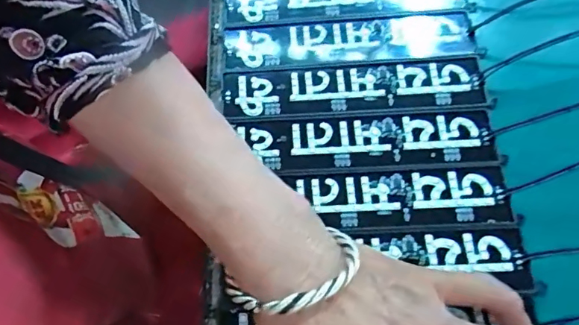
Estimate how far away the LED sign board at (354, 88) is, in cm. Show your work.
Endpoints: (221, 95), (484, 82)
Actual size ≈ 17.7 cm
Apparent size = √((484 − 221)² + (95 − 82)²) = 263 px
Focal length ≈ 490 px
Depth = focal length × actual size ÷ apparent size = 490 × 17.7 ÷ 263 = 33.0 cm
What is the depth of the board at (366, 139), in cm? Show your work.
Endpoints: (251, 148), (492, 136)
Actual size ≈ 15.5 cm
Apparent size = √((492 − 251)² + (148 − 136)²) = 241 px
Depth = focal length × actual size ÷ apparent size = 490 × 15.5 ÷ 241 = 31.5 cm
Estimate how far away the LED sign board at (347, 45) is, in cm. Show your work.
Endpoints: (224, 51), (468, 34)
Actual size ≈ 17.5 cm
Apparent size = √((468 − 224)² + (51 − 34)²) = 245 px
Depth = focal length × actual size ÷ apparent size = 490 × 17.5 ÷ 245 = 35.0 cm
